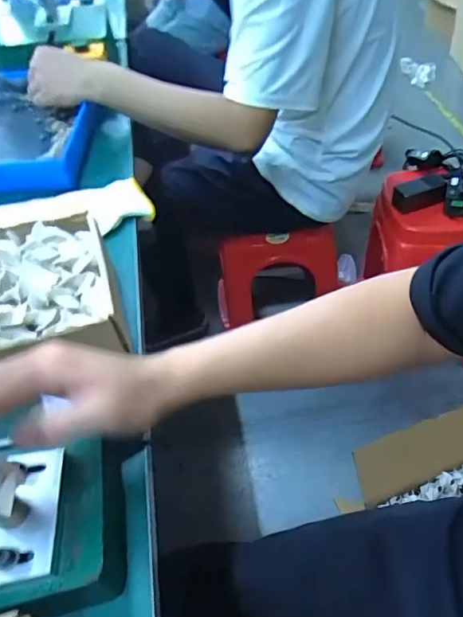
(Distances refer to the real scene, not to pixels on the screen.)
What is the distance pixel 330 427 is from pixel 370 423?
10.6 centimetres

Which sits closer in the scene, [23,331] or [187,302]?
[23,331]

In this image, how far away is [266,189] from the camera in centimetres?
105.9

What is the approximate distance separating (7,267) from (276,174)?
2.014ft

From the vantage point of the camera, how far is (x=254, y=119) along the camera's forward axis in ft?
2.80

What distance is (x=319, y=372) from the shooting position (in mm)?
418

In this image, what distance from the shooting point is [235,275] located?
126.3 centimetres

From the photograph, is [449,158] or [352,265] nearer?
[449,158]

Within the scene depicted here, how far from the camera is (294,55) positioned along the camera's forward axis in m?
0.82

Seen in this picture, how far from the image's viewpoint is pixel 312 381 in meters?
0.42

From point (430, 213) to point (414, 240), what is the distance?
0.07 meters

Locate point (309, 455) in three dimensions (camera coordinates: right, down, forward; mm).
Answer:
(206, 388, 1151)

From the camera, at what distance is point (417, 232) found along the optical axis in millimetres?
1084

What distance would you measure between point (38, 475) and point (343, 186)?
0.85 m

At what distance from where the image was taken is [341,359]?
42.0cm

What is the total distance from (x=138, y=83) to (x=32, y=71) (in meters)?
0.16

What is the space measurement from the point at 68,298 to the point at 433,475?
84.8 centimetres

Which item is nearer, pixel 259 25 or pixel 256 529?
pixel 259 25

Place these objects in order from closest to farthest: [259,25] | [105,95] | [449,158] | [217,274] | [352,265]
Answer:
[259,25] → [105,95] → [449,158] → [217,274] → [352,265]

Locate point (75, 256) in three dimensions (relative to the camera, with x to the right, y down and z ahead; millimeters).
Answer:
(-151, -43, 548)

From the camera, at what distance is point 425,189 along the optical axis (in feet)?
3.58

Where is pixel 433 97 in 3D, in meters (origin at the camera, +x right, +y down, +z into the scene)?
(1.029, -1.018, 2.434)

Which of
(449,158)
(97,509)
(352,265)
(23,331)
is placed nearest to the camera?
(97,509)
